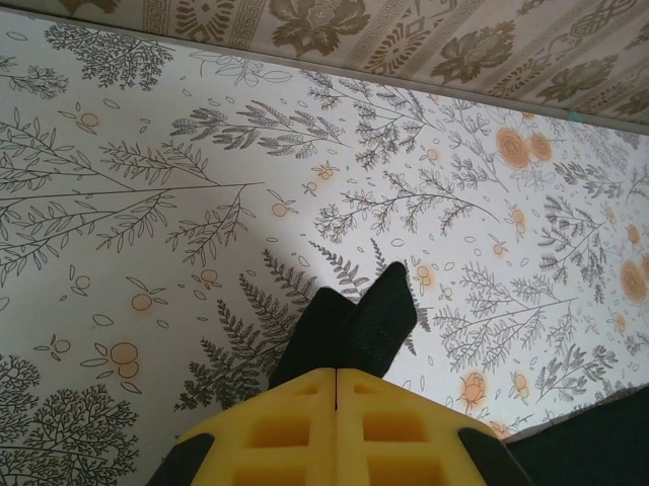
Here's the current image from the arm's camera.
1. Looking at this photo, what's the depth of the spot at 124,413?
6.8 inches from the camera.
2. What's the as-the-crow-flies distance from the spot at 129,305 to the spot at 197,267?
About 1.4 inches apart.
3. Assess if the spot at 197,267 is at a larger distance from the camera than the spot at 453,57.
No
4. What's the camera's distance to the spot at 129,305?
7.3 inches or so.
5. What distance separates the spot at 579,230 from the camera?
Looks like 14.1 inches.
